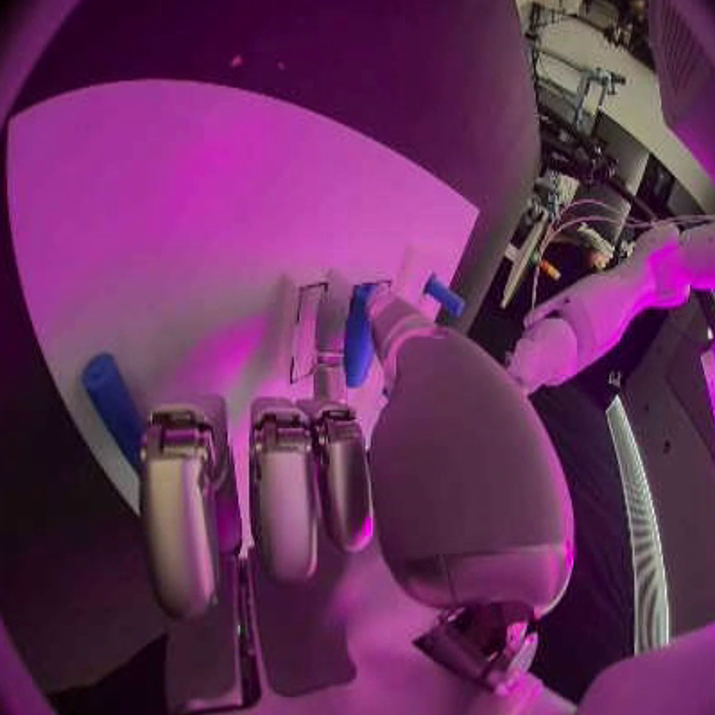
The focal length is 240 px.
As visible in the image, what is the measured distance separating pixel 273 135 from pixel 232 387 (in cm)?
10.6

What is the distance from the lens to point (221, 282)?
9.8 centimetres

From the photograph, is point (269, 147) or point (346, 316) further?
point (346, 316)

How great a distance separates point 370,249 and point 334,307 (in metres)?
0.044

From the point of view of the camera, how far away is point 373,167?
0.129m

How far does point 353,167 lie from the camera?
120 millimetres

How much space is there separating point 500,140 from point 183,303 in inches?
14.12

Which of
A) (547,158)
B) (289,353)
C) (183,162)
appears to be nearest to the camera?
(183,162)

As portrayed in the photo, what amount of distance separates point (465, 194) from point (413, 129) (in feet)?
0.434

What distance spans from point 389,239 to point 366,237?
0.028m

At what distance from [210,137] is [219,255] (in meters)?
0.039

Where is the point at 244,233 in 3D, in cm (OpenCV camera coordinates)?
(-5.0, -4.4, 9.5)

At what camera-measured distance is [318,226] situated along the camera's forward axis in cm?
12.3

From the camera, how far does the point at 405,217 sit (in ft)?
0.583

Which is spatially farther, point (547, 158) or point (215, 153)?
point (547, 158)

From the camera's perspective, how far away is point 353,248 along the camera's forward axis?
6.02 inches

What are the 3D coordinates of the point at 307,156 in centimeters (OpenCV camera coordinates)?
(-2.4, -7.5, 9.8)

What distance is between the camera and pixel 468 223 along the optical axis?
0.915ft

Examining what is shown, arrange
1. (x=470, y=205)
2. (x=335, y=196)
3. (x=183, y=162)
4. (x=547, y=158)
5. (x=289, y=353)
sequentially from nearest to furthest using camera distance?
(x=183, y=162) → (x=335, y=196) → (x=289, y=353) → (x=470, y=205) → (x=547, y=158)

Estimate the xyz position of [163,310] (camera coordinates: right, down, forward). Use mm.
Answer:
(-80, -16, 82)

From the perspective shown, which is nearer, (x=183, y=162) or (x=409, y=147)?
(x=183, y=162)

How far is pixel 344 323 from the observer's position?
16.2cm

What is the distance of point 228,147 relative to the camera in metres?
0.072
